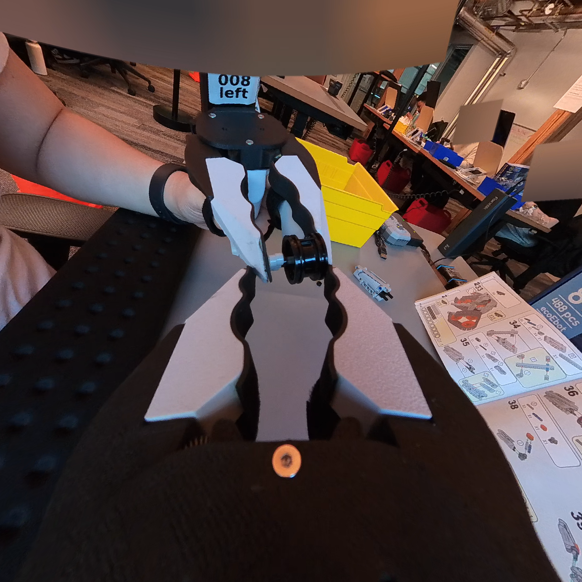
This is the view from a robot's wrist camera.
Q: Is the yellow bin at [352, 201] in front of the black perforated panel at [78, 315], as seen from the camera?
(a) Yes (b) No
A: b
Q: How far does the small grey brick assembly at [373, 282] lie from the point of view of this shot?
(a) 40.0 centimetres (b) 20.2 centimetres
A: a
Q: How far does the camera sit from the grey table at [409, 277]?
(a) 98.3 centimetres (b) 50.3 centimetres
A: b
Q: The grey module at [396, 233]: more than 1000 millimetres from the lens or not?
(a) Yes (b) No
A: b
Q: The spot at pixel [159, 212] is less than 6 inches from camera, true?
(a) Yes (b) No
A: b
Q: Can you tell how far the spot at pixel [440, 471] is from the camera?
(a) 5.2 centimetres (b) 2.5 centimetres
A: a
